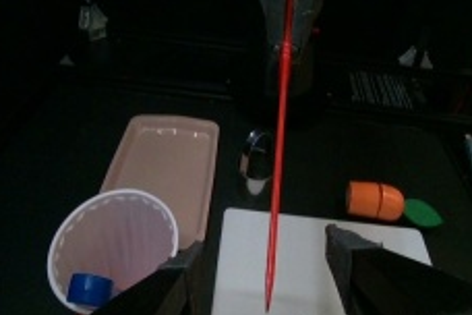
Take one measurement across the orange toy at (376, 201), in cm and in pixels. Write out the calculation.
Real size ≈ 9.3 cm
Edges: (345, 198), (405, 204)
Apparent size = √((405 - 345)² + (204 - 198)²) = 60 px
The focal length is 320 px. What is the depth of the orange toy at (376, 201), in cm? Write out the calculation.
Distance = focal length · real size / apparent size = 320 · 9.3 / 60 = 49.6 cm
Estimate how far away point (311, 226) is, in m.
0.480
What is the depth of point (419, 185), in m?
0.561
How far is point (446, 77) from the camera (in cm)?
80.1
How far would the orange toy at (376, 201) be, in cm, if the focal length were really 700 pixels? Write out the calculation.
Distance = focal length · real size / apparent size = 700 · 9.3 / 60 = 108.5 cm
